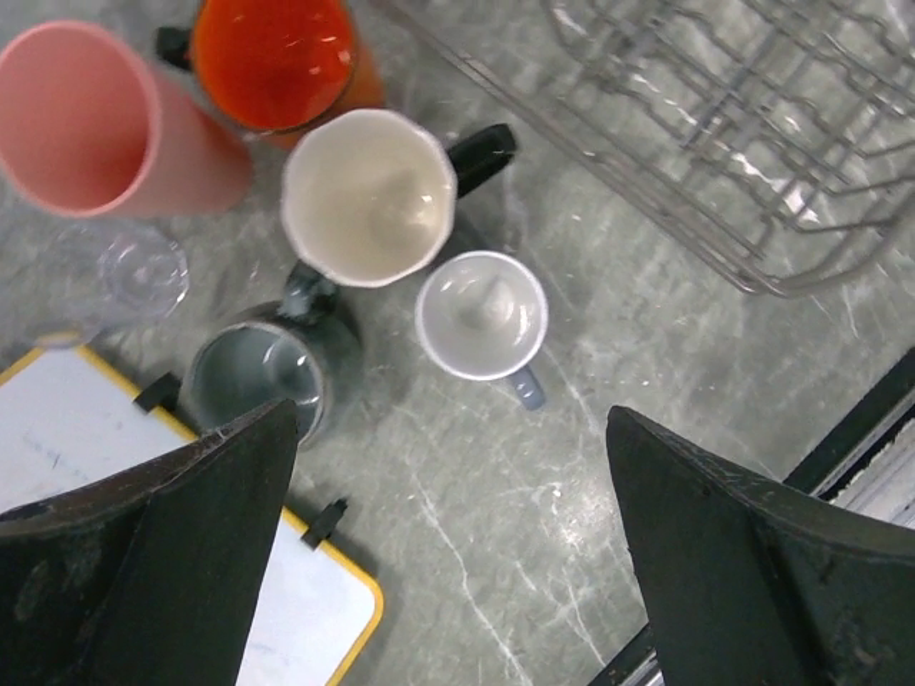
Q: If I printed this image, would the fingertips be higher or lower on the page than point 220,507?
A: The fingertips are higher in the image.
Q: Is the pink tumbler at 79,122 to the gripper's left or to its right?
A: Confirmed: left.
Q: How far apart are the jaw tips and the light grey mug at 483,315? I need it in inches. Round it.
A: Approximately 9 inches.
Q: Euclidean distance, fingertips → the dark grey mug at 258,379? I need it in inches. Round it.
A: 11 inches, roughly.
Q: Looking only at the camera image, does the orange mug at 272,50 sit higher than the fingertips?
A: Yes.
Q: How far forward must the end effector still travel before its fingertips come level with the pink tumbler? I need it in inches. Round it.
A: Still 8 inches.
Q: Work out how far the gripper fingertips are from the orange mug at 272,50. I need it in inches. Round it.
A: It measures 12 inches.
